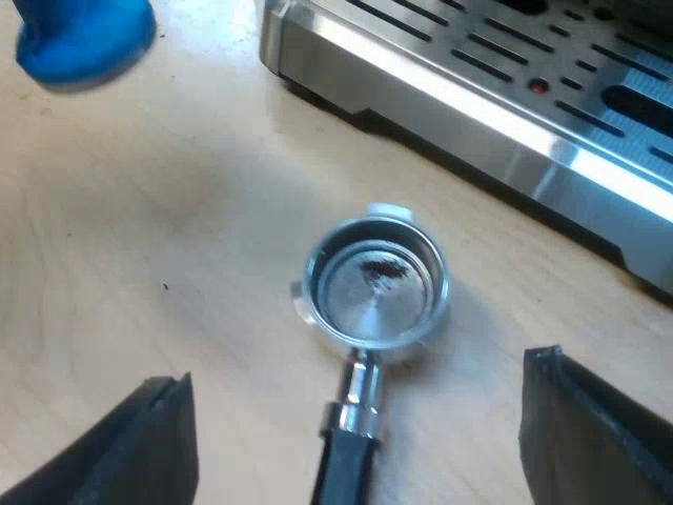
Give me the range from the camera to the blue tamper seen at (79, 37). 22.4 cm.
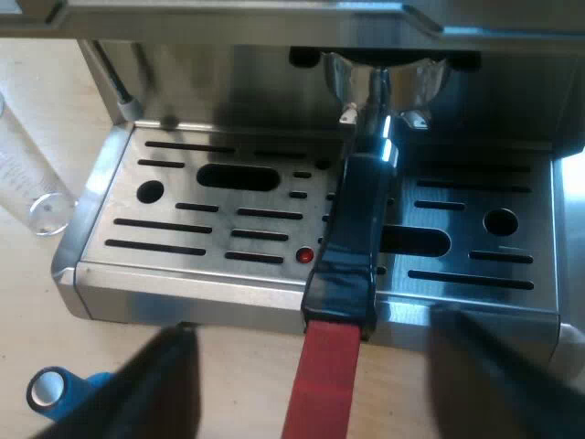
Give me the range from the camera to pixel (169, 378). 9.8 cm.
